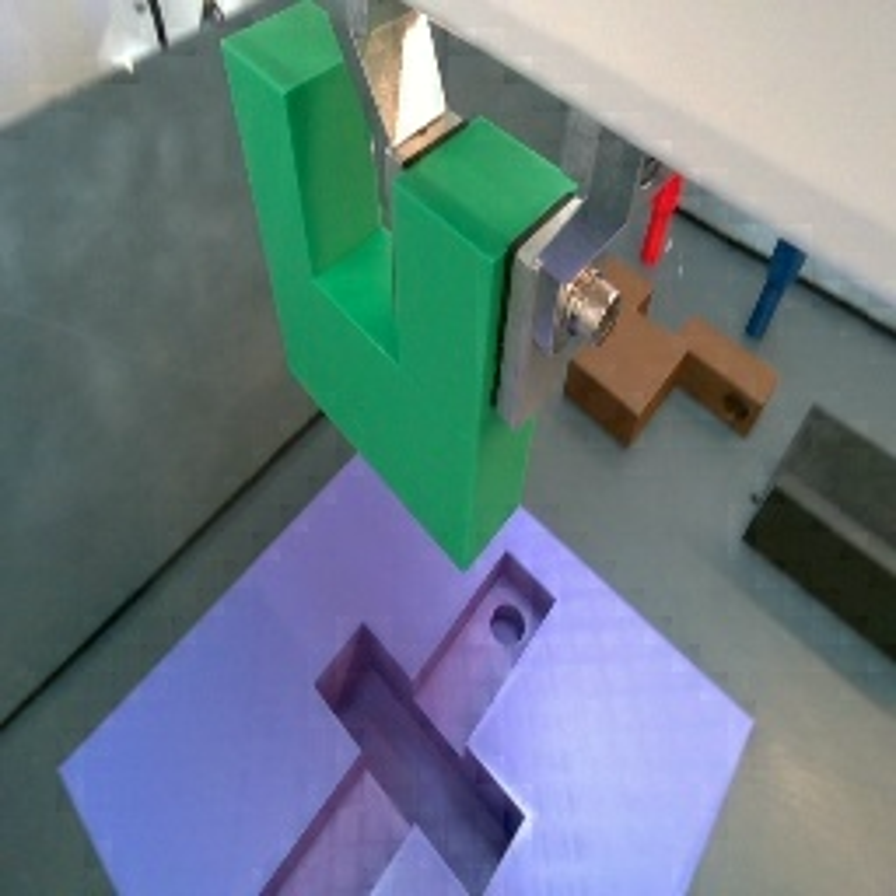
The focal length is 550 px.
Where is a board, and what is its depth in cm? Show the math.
Position in the image: (246, 736)
Edge pixels: (148, 677), (705, 677)
Span in the image = 705 - 148 = 557 px
Real span: about 27.3 cm
Distance from the camera = focal length * real span / span in the image = 550 * 27.3 / 557 = 27.0 cm
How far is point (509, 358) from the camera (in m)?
0.134
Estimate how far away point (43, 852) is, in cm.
27.9
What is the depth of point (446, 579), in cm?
29.4
